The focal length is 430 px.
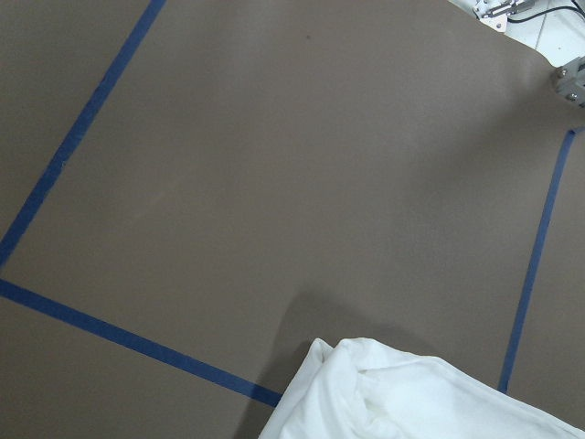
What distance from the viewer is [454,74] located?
1.325 ft

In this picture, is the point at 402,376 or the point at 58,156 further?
the point at 402,376

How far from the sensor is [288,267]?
33.0cm

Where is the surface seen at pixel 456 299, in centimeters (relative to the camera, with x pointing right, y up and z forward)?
(14.0, -6.6, 36.5)

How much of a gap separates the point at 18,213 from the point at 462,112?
0.376 m

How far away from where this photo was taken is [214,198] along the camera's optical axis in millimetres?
325

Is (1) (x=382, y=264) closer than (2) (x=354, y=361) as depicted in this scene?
No

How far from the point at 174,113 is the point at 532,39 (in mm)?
516

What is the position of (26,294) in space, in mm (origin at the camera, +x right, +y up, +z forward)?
(-177, -48, 281)

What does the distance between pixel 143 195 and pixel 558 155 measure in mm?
392

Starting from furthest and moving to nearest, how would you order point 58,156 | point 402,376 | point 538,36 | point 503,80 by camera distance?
point 538,36 → point 503,80 → point 402,376 → point 58,156

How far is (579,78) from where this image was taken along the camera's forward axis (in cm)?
40.5

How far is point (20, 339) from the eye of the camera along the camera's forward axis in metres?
0.276

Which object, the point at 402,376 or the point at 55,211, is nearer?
the point at 55,211

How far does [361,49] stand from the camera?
1.251 feet

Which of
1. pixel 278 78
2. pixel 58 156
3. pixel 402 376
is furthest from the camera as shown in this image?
pixel 278 78

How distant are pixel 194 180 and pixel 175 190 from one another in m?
0.016

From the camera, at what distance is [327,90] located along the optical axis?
1.200 feet

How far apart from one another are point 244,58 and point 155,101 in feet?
0.268

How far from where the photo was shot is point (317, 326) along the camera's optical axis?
1.080ft

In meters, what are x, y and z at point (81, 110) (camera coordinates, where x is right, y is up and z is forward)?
(-0.154, 0.082, 0.310)

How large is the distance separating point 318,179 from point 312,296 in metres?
0.095

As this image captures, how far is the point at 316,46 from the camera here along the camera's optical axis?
0.370 metres
